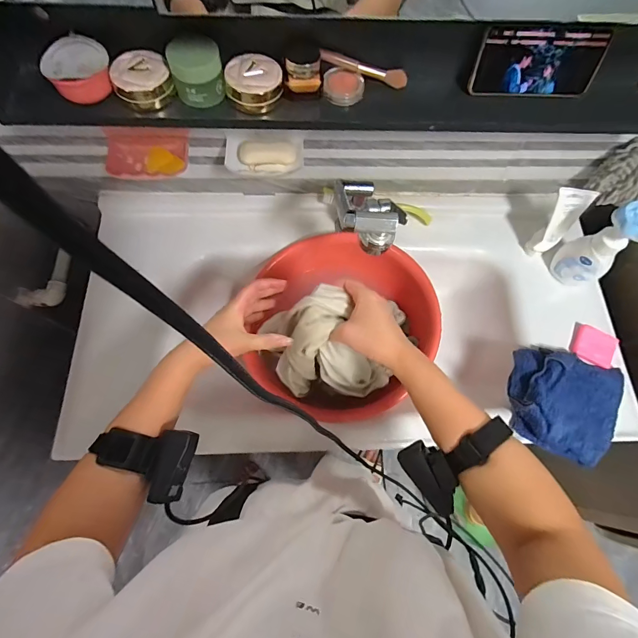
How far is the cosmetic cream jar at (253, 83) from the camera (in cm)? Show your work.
Edge pixels: (253, 53), (253, 114)
Real span parallel to the image plane ≈ 8.1 cm
Span in the image = 114 − 53 = 61 px
Focal length ≈ 360 px
Depth = focal length × real span / span in the image = 360 × 8.1 / 61 = 47.8 cm
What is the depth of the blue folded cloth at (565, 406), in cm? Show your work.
Edge pixels: (507, 383), (616, 421)
Real span parallel to the image plane ≈ 20.5 cm
Span in the image = √((616 − 507)² + (421 − 383)²) = 115 px
Depth = focal length × real span / span in the image = 360 × 20.5 / 115 = 64.2 cm
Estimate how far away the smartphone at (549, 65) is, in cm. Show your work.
Edge pixels: (476, 58), (602, 60)
Real span parallel to the image plane ≈ 16.8 cm
Span in the image = √((602 − 476)² + (60 − 58)²) = 126 px
Depth = focal length × real span / span in the image = 360 × 16.8 / 126 = 48.0 cm
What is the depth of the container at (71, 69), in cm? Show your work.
Edge pixels: (39, 67), (109, 67)
Real span parallel to the image plane ≈ 8.9 cm
Span in the image = 109 − 39 = 70 px
Depth = focal length × real span / span in the image = 360 × 8.9 / 70 = 45.8 cm
